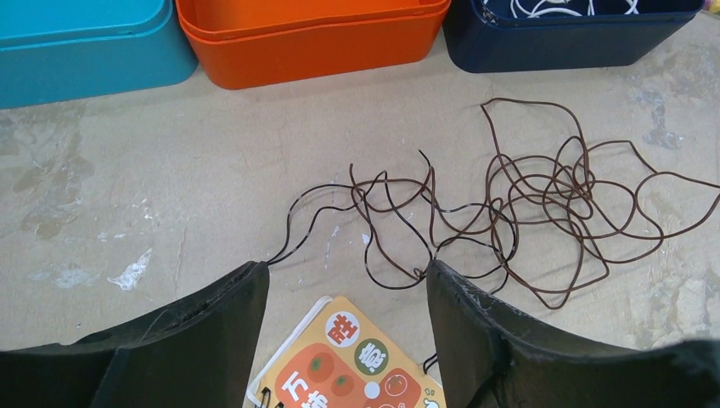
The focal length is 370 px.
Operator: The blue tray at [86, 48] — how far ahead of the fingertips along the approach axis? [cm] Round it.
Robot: approx. 14 centimetres
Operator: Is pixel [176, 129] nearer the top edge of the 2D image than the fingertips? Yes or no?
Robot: yes
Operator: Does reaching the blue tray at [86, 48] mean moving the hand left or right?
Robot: left
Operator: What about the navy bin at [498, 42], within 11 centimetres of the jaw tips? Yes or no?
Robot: no
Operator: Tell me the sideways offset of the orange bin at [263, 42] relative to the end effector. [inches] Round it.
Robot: left 2 inches
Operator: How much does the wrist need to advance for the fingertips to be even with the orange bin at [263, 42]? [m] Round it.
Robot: approx. 0.16 metres
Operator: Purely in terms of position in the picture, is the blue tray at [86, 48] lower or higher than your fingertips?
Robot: higher
